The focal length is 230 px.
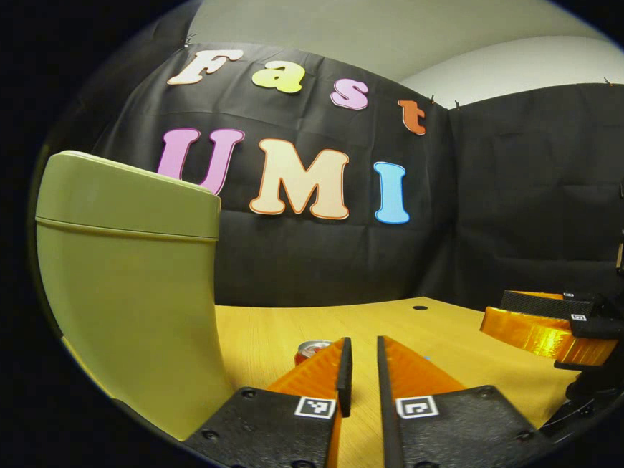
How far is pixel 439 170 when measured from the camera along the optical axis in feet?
3.16

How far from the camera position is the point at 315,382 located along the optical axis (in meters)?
0.07

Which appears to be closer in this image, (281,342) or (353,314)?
(281,342)

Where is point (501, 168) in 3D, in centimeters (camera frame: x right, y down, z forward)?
(84.3, -35.5, 74.6)

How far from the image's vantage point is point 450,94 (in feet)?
3.58

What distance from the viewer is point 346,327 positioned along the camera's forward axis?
57.4 cm

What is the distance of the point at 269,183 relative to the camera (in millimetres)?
724

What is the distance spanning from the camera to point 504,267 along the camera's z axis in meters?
0.69

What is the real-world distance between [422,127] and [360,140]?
0.43 meters

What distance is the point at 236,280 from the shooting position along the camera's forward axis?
0.69 meters

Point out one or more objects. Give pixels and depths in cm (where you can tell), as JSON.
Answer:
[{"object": "red pop can", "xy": [311, 348], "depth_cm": 23.8}, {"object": "olive-green bin", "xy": [132, 280]}]

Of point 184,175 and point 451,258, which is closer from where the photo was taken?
point 184,175

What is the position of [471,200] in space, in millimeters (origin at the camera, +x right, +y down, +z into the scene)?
(746, -189, 884)

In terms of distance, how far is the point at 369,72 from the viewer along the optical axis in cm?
91.0

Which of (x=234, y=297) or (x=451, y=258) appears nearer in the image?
(x=234, y=297)

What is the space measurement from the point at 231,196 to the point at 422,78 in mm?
1911

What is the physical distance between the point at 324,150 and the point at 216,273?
60.5cm

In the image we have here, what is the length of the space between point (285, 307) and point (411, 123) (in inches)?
43.25
